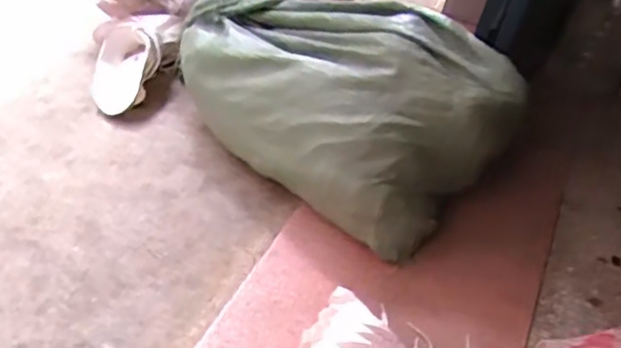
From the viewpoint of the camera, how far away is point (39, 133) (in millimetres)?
1477

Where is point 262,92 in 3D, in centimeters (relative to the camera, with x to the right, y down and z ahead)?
(-9.5, -16.2, 127.2)

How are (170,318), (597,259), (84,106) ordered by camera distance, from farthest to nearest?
(84,106)
(597,259)
(170,318)

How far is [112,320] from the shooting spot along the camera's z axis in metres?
1.094

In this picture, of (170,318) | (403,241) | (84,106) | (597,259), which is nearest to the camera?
(170,318)

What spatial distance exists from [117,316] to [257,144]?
0.420 meters

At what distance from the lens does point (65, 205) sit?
128.7 cm

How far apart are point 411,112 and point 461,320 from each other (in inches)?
16.04

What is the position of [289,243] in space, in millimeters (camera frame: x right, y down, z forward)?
(-40, 138, 1260)

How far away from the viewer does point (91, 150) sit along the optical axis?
146.6cm

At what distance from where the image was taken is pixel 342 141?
117.4 cm

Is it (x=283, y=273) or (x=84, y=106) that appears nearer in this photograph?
(x=283, y=273)

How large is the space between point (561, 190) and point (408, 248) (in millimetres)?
514

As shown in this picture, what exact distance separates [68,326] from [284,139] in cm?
50.7

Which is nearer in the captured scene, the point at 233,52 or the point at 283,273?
the point at 283,273

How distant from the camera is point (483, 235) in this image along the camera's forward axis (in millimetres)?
1356

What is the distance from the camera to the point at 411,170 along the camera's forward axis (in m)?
1.217

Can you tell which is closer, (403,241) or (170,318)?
(170,318)

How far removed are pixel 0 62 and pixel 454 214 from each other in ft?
4.195

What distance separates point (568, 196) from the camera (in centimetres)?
151.4

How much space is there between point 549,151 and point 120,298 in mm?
976

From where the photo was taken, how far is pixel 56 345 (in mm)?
1040

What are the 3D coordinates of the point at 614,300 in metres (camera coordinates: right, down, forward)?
(0.615, 0.257, 1.270)
